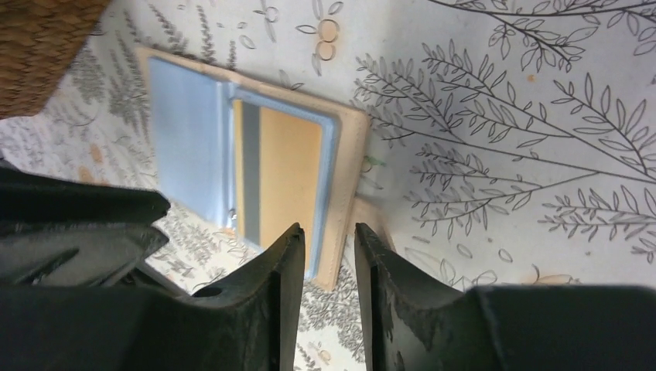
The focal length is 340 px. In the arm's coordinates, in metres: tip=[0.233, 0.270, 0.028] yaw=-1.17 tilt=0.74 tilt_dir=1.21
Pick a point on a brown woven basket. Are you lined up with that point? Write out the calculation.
Brown woven basket: at (46, 26)
Spot straight below the gripper: (350, 215)
Gap right in the image ≈ -0.202 m
Gap up in the image ≈ 0.092 m
Image right, in the arm's axes = (cos(yaw), sin(yaw)) = (cos(-1.17), sin(-1.17)) = (0.390, -0.921)
Image up, in the arm's axes = (-sin(yaw), cos(yaw)) = (0.921, 0.390)
Move = gap right × image right + gap up × image up = -0.202 × (0.390, -0.921) + 0.092 × (0.921, 0.390) = (0.006, 0.222) m
New position = tip + move = (0.233, 0.270) + (0.006, 0.222) = (0.239, 0.492) m
Distance to move = √(0.006² + 0.222²) = 0.222 m
Lined up (within 0.02 m)? 0.222 ≥ 0.02, so no
